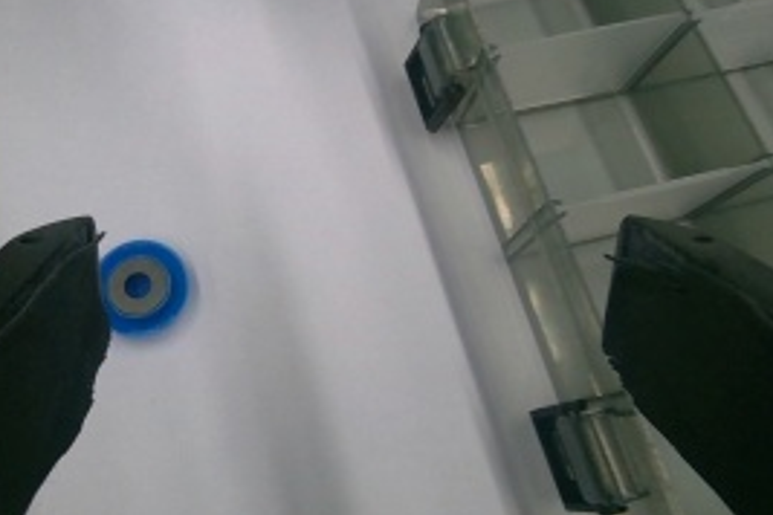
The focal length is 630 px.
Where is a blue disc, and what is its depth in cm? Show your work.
Pixel: (143, 264)
Endpoints: (144, 241), (144, 334)
Apparent size = 334 - 241 = 93 px
Actual size ≈ 2.7 cm
Depth = focal length * actual size / apparent size = 630 * 2.7 / 93 = 18.3 cm
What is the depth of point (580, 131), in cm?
21.3
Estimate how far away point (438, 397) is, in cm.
18.1
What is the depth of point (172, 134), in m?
0.21
